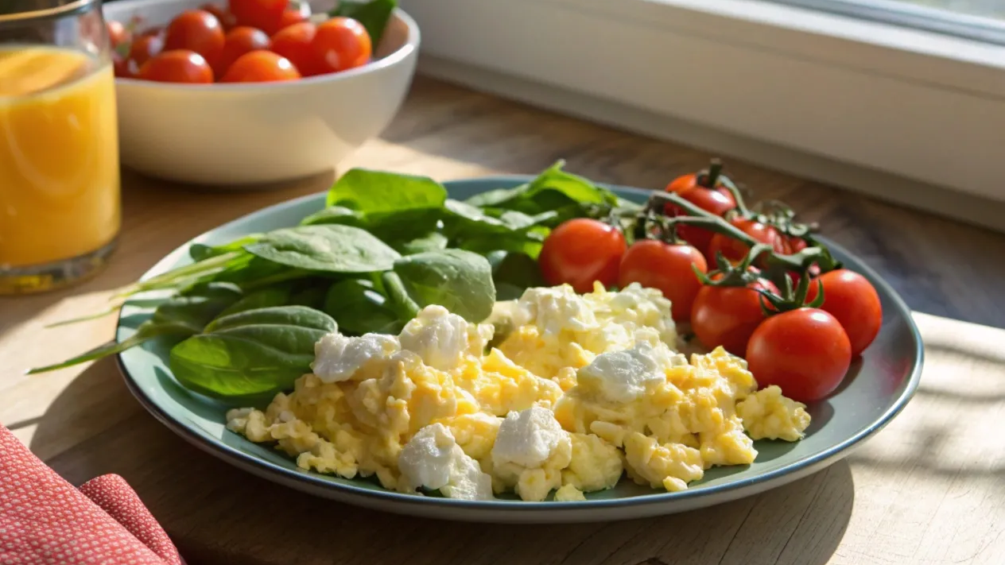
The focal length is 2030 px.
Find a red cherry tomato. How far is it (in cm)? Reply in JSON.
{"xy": [800, 354], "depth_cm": 66.1}
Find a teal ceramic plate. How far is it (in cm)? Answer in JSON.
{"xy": [624, 500], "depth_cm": 59.9}
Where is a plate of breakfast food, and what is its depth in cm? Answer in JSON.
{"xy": [517, 347], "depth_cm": 66.8}
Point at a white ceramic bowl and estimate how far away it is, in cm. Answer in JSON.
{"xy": [258, 110], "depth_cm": 84.9}
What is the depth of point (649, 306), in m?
0.679
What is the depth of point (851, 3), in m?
0.899
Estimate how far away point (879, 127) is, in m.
0.865
